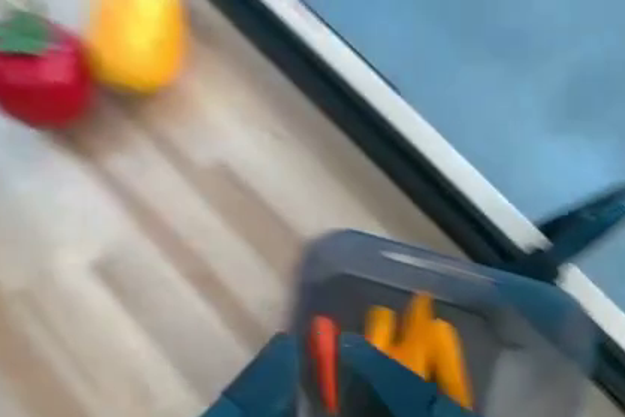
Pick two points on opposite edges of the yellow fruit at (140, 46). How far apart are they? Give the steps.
True span ≈ 5.8 cm
Endpoints: (88, 46), (186, 46)
Span in pixels = 186 - 88 = 98 px
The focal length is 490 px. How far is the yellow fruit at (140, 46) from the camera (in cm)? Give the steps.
Depth = focal length * true span / span in pixels = 490 * 5.8 / 98 = 29.0 cm
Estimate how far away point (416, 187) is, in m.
0.302
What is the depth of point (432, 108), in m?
1.152
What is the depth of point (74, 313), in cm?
31.5
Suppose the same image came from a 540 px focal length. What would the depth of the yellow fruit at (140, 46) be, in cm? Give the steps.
Depth = focal length * true span / span in pixels = 540 * 5.8 / 98 = 32.0 cm
